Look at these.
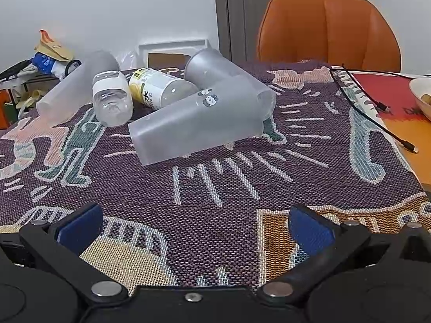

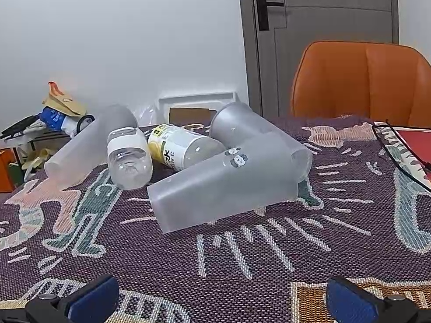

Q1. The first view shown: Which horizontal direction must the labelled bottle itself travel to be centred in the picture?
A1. Right.

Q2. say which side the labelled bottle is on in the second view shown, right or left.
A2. Left.

